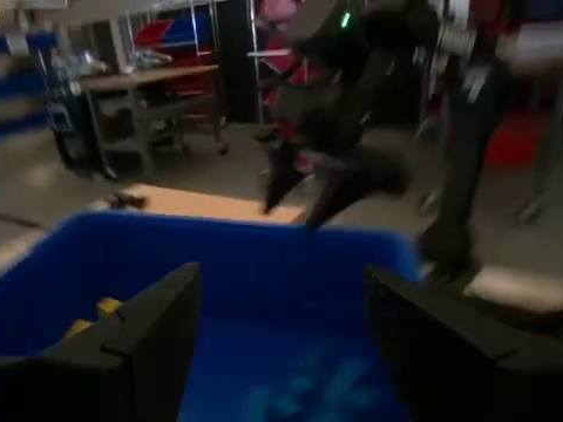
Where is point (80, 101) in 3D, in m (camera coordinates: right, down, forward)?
(-1.877, -1.024, 3.393)

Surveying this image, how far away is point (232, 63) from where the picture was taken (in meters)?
4.257

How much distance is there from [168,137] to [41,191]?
1.362 metres

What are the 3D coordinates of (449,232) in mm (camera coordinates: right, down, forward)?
(277, 36, 649)

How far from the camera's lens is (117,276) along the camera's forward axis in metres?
0.698

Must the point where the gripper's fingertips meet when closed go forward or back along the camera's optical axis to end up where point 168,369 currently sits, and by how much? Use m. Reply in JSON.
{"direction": "back", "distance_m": 0.035}

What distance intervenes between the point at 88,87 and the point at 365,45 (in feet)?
11.657

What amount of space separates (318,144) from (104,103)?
3.694 meters

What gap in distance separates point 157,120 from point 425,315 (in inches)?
149.86

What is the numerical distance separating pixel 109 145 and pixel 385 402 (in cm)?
361.5

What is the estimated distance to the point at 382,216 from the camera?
2.583 m

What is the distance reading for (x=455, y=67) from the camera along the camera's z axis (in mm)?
578

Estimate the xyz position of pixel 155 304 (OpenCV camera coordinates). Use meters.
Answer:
(-0.026, 0.019, 0.075)

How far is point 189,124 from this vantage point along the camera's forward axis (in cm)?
397.3

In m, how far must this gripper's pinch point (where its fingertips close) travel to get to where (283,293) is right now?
0.545

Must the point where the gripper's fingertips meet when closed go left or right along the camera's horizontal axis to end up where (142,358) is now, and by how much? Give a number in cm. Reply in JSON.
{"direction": "left", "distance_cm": 2.4}

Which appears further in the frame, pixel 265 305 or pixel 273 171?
pixel 265 305

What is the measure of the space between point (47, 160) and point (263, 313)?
4.602 m

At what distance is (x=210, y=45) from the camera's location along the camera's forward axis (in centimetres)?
422.8

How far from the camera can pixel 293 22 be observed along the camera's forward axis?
36.6 cm

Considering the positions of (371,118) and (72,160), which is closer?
(371,118)

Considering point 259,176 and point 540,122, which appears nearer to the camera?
point 540,122

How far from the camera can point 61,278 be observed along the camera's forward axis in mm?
598

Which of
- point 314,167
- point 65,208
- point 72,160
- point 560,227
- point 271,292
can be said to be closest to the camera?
point 314,167

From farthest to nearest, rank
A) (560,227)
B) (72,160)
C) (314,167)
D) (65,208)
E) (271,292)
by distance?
(72,160) → (65,208) → (560,227) → (271,292) → (314,167)

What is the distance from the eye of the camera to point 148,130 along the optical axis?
3493 millimetres

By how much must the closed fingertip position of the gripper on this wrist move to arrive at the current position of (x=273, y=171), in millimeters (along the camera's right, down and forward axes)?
(-11, -65, 322)
